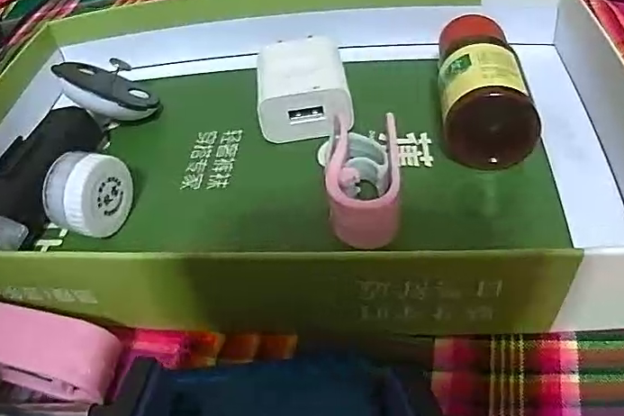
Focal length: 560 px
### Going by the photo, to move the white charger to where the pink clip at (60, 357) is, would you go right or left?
left

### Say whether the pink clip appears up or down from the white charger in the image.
down

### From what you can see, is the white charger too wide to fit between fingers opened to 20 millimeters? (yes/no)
yes

